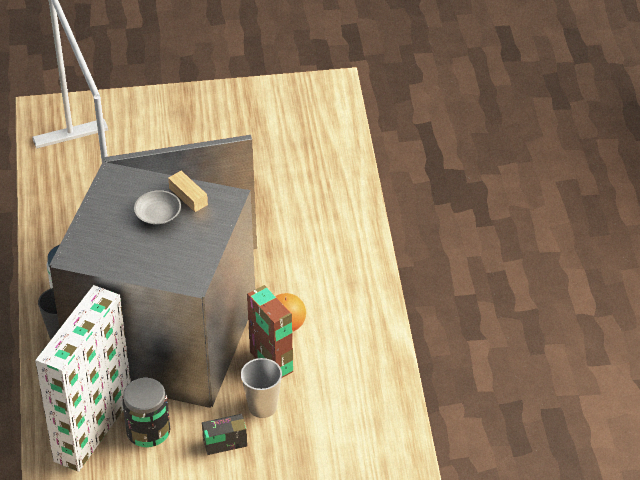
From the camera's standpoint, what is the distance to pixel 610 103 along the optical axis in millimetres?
5382

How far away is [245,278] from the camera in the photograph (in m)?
3.649

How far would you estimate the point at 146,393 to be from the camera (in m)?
3.468

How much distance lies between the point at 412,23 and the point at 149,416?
244.6 centimetres

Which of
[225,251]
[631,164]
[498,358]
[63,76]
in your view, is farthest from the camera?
[631,164]

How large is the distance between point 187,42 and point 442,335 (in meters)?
1.329

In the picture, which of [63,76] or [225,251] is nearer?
[225,251]

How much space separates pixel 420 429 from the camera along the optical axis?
3550 millimetres

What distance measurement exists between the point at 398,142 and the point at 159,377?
1866 millimetres

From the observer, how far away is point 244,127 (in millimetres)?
4120

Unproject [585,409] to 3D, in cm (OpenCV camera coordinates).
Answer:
(64.3, 41.1, 462.6)

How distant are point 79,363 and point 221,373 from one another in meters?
0.361

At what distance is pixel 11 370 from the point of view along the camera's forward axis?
4.725m

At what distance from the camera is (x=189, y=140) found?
4093mm

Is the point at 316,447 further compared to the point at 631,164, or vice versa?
the point at 631,164

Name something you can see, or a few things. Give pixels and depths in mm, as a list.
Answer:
- cup [261, 386]: 3587 mm

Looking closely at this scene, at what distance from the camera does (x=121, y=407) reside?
3.574m

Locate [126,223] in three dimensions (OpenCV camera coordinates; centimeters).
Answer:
(-35.4, -3.0, 349.4)
